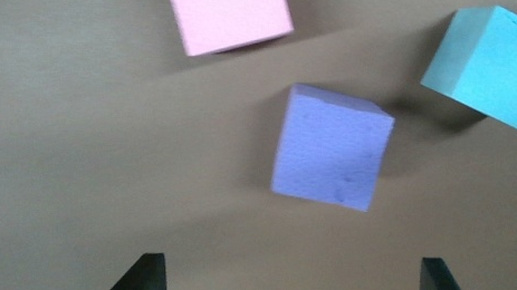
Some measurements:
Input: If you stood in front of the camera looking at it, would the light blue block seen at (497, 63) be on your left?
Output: Yes.
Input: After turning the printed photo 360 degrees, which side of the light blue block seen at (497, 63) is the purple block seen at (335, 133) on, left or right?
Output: Left.
